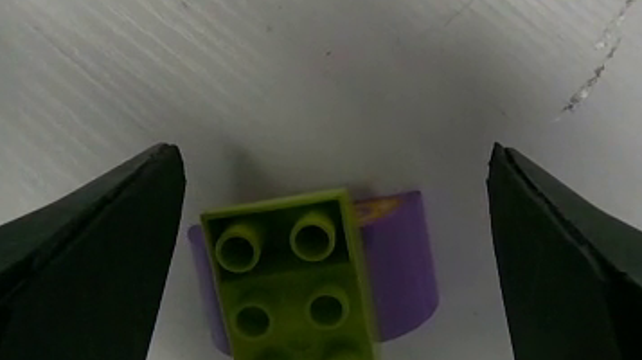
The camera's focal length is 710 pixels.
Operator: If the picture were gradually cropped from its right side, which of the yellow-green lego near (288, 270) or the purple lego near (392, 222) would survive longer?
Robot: The yellow-green lego
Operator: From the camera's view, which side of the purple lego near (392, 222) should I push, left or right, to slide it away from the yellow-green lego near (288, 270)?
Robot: Left
